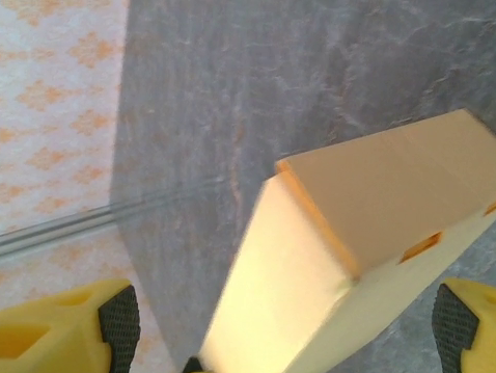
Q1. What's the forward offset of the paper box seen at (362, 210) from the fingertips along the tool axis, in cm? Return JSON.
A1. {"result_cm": 2.7}

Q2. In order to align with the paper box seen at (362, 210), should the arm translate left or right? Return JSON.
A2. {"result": "right"}

